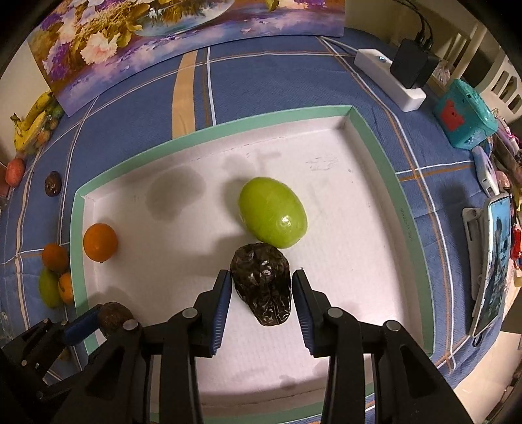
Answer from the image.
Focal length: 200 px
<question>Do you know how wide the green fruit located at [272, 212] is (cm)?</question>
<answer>4.8 cm, roughly.</answer>
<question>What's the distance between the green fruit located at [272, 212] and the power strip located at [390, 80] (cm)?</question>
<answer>That's roughly 24.4 cm.</answer>
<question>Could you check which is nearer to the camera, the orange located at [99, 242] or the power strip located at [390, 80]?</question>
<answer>The orange, I think.</answer>
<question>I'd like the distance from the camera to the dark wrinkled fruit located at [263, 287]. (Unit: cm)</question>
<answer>It's about 11.0 cm away.</answer>
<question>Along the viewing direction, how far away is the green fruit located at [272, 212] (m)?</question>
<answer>Approximately 0.114 m.</answer>
